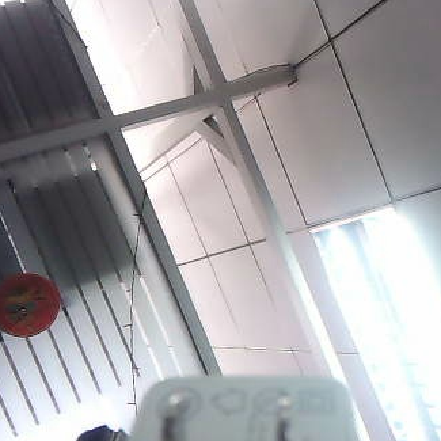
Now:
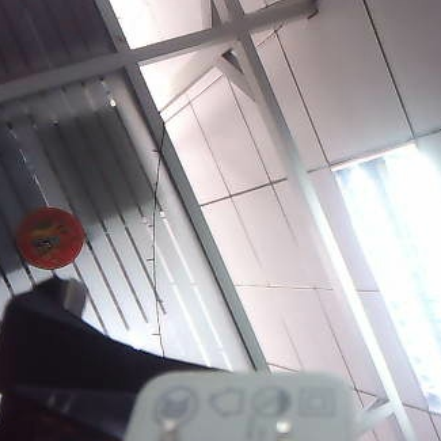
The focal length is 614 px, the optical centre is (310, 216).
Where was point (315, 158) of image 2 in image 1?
[294, 219]
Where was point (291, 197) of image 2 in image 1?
[269, 258]
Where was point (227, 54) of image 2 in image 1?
[208, 120]
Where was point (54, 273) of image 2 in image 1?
[29, 340]
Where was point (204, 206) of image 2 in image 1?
[182, 266]
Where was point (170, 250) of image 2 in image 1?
[147, 314]
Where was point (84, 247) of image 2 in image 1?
[60, 313]
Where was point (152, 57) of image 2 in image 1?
[134, 123]
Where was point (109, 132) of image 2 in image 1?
[89, 196]
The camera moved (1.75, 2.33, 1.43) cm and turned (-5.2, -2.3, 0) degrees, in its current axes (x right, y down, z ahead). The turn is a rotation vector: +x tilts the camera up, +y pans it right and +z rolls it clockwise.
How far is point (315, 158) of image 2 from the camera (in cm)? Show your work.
Match in image 1: (294, 219)
Lens distortion: small
With the camera's turn undone = (294, 219) rotated by (5.2, 2.3, 0) degrees = (319, 163)
Disparity in y = 163 - 158 = 5 px, too small to triangulate
Depth by eye ≈ 271.0 cm
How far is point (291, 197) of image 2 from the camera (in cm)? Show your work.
Match in image 1: (269, 258)
Lens distortion: small
With the camera's turn undone = (269, 258) rotated by (5.2, 2.3, 0) degrees = (294, 202)
Disparity in y = 202 - 197 = 5 px, too small to triangulate
Depth by eye ≈ 289.1 cm
